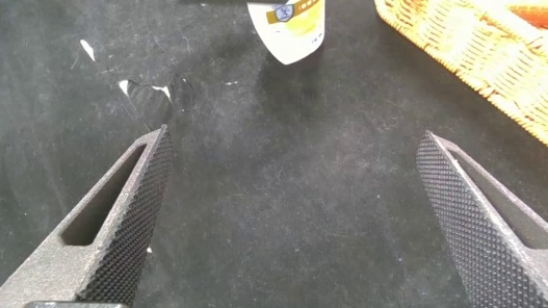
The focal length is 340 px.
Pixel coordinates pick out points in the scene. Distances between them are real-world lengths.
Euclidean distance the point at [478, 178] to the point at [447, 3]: 0.179 meters
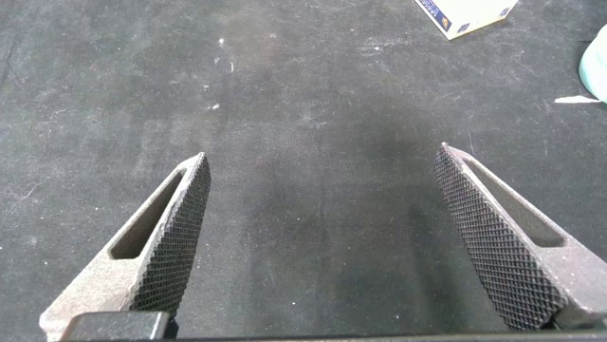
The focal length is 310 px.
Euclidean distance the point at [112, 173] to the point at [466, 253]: 0.228 meters
